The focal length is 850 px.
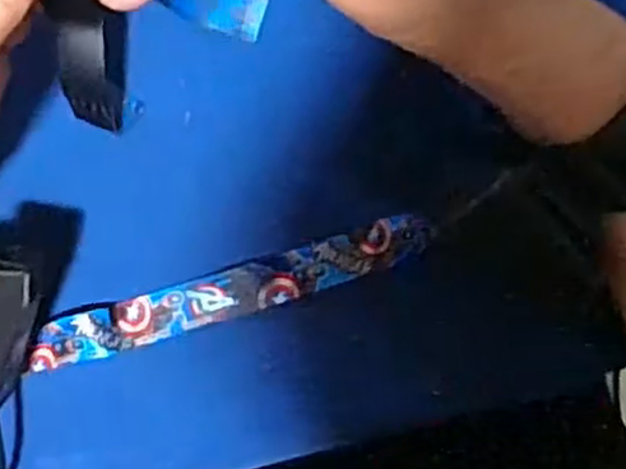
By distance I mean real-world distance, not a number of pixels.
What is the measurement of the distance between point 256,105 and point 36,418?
163 millimetres

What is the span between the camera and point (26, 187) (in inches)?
13.99

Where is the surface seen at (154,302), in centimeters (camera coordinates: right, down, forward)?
(-6.7, 2.9, 36.1)

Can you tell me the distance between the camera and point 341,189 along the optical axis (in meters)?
0.37

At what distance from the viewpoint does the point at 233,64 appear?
1.191ft

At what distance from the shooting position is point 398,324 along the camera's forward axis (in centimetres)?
37.6

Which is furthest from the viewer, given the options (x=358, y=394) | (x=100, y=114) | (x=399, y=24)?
(x=358, y=394)

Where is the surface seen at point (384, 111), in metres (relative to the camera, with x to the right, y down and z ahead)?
(0.030, -0.052, 0.364)

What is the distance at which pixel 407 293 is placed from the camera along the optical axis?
37.2 cm

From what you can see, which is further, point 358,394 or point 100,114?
point 358,394

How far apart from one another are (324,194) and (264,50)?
0.07 metres

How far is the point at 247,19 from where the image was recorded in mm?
359

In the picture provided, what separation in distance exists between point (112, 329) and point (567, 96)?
201mm

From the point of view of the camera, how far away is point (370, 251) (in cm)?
36.7

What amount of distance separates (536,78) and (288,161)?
0.12 meters

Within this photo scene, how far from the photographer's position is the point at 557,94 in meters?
0.29

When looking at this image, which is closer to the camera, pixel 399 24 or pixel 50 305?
pixel 399 24

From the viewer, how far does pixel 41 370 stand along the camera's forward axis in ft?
1.16

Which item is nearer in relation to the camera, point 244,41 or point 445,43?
point 445,43

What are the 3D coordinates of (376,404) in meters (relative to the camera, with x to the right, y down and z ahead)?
(0.028, 0.075, 0.384)

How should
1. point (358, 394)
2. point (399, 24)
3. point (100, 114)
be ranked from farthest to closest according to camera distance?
1. point (358, 394)
2. point (100, 114)
3. point (399, 24)

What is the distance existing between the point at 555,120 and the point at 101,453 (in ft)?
0.75
